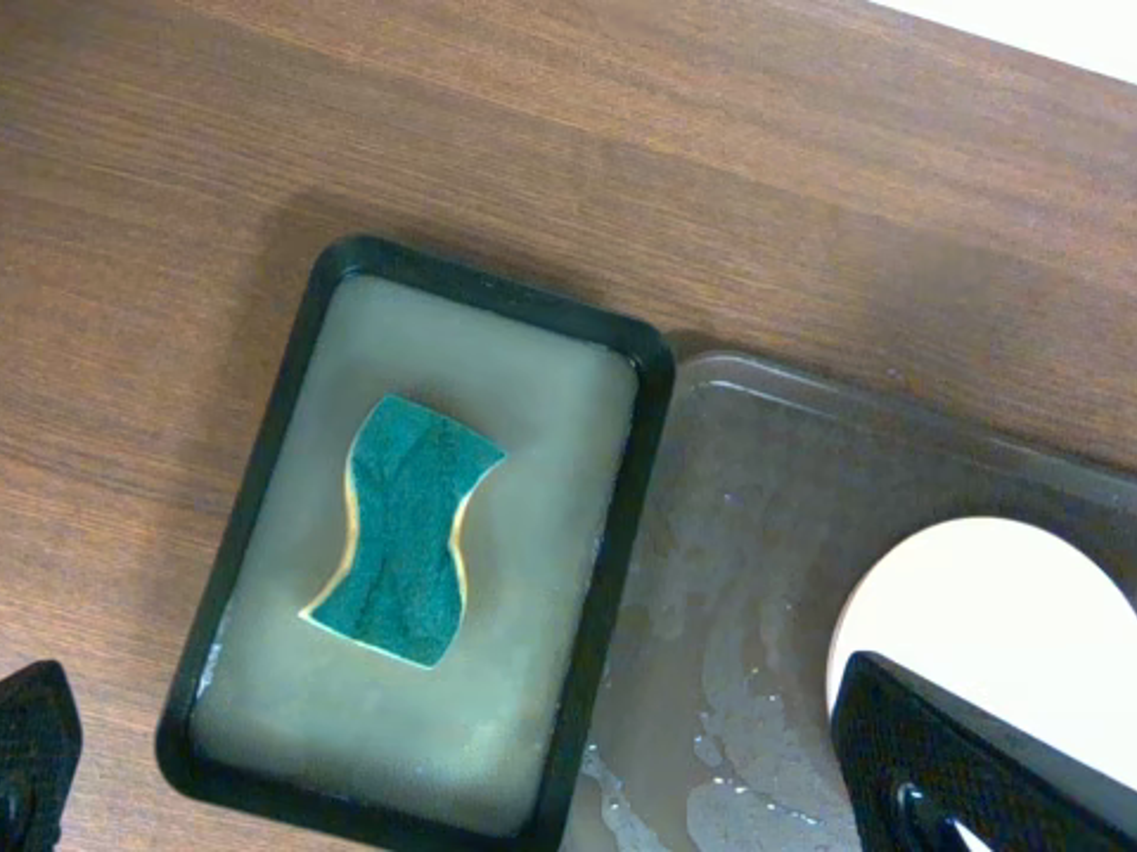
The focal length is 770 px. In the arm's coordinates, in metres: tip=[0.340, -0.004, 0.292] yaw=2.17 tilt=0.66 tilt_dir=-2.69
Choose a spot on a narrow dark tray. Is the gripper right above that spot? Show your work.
Narrow dark tray: pixel (214, 782)
Spot straight below the gripper: (392, 609)
Gap right in the picture ≈ -0.079 m
Gap up in the picture ≈ -0.079 m
Picture right, in the arm's axes = (cos(yaw), sin(yaw)) = (cos(2.17), sin(2.17)) = (-0.564, 0.826)
Picture up, in the arm's axes = (-sin(yaw), cos(yaw)) = (-0.826, -0.564)
Move = gap right × picture right + gap up × picture up = -0.079 × (-0.564, 0.826) + (-0.079) × (-0.826, -0.564) = (0.110, -0.021) m
New position = tip + move = (0.340, -0.004) + (0.110, -0.021) = (0.450, -0.025) m
Length of the move = √(0.110² + (-0.021)²) = 0.112 m
Lined up (within 0.02 m)? 0.112 ≥ 0.02, so no
